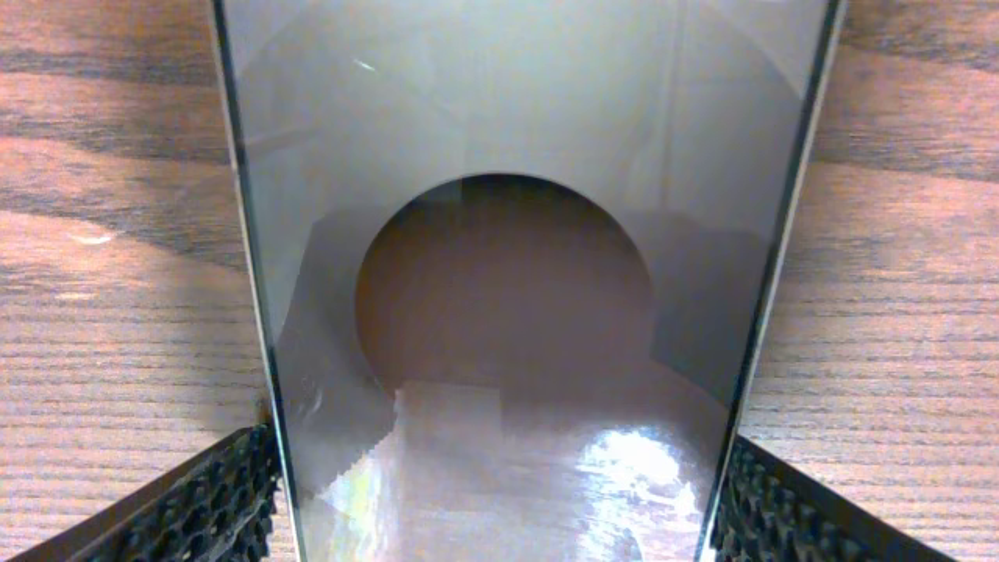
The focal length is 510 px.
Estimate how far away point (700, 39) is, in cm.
6.8
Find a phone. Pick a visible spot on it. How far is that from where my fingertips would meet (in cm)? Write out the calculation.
Where the fingertips would meet: at (497, 461), depth ~ 9.5 cm
Phone: at (519, 161), depth ~ 7.5 cm
Forward = object depth - fingertip depth = 7.5 - 9.5 = -2.0 cm
Right of the fingertips ~ 0.3 cm
Down from the fingertips ~ -5.1 cm
Total distance = sqrt(forward**2 + right**2 + down**2) = sqrt((-2.0)**2 + 0.3**2 + (-5.1)**2) = 5.5 cm
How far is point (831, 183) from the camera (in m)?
0.077
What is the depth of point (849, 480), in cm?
9.8
